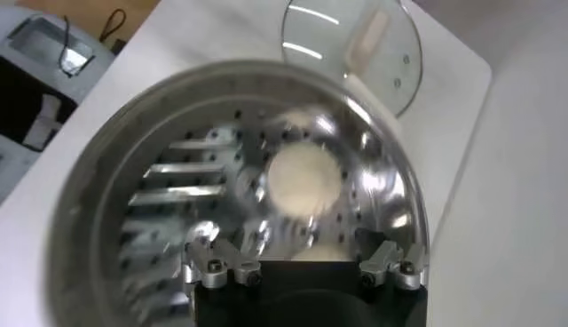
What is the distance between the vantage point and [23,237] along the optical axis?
0.36 m

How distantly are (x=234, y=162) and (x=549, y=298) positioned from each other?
382 millimetres

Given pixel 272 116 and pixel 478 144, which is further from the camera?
pixel 478 144

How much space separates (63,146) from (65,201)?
24.6 cm

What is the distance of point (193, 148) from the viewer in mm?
283

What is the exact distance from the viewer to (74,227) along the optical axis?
206mm

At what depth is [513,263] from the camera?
0.38 meters

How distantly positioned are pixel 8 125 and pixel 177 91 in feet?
2.59

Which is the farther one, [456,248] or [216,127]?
[456,248]

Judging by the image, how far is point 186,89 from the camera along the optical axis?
23.1cm

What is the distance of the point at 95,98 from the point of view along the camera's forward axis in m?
0.40

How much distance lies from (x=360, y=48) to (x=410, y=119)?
16.1cm

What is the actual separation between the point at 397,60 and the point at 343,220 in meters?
0.35

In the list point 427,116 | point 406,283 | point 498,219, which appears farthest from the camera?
point 427,116

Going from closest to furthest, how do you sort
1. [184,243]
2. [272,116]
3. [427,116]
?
[184,243] < [272,116] < [427,116]

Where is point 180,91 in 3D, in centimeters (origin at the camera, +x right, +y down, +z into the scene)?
(-8.5, -5.8, 23.1)

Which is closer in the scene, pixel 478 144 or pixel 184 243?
pixel 184 243

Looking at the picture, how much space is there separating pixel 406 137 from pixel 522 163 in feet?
0.57

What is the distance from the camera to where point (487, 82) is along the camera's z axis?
0.60 meters

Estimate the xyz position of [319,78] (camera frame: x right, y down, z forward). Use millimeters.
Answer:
(28, -75, 252)

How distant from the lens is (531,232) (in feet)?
1.25

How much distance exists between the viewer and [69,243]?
19.9 centimetres

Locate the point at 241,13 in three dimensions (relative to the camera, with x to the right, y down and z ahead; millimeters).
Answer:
(-74, -245, 470)
